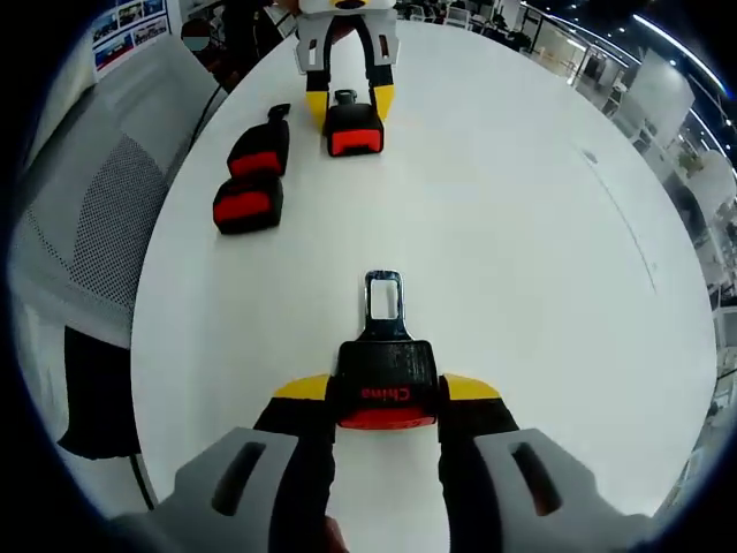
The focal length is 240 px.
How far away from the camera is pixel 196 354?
131 mm

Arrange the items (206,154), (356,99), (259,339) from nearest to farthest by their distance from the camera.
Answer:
(259,339) < (206,154) < (356,99)

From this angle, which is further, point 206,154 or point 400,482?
point 206,154

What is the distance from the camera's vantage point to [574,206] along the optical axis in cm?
22.3

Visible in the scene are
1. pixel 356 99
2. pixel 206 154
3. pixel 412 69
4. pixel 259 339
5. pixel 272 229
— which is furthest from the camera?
pixel 412 69

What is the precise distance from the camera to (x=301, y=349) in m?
0.140

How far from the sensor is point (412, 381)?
0.114 metres

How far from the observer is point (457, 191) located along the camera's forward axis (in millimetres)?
206

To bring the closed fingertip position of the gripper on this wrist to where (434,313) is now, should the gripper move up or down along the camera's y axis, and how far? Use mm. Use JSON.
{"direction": "up", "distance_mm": 37}

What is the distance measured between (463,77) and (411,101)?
192 millimetres

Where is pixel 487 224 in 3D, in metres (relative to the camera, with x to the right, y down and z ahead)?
(0.097, -0.044, 0.192)

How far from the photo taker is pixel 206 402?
11.8 centimetres

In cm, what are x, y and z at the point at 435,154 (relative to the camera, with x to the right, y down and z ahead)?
(6.3, -12.6, 22.9)

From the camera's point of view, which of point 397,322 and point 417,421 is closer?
point 417,421

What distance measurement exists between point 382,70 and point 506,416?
0.932ft

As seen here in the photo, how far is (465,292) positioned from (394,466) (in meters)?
0.124

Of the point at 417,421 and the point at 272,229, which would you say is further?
the point at 272,229

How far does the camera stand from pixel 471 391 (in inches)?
3.52

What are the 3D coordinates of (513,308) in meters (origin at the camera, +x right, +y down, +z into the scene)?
(0.102, 0.024, 0.159)

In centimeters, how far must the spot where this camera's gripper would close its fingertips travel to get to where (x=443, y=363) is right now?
4.2

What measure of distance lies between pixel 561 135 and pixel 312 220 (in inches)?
18.79

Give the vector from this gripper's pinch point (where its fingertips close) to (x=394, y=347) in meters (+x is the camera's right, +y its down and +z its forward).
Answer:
(0.006, -0.023, 0.001)

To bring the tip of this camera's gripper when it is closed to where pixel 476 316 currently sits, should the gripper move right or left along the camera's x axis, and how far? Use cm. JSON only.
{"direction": "right", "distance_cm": 6.5}

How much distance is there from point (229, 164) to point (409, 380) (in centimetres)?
21.3

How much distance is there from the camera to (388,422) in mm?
104

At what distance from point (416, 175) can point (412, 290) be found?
11.4 centimetres

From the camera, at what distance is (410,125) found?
25.5 centimetres
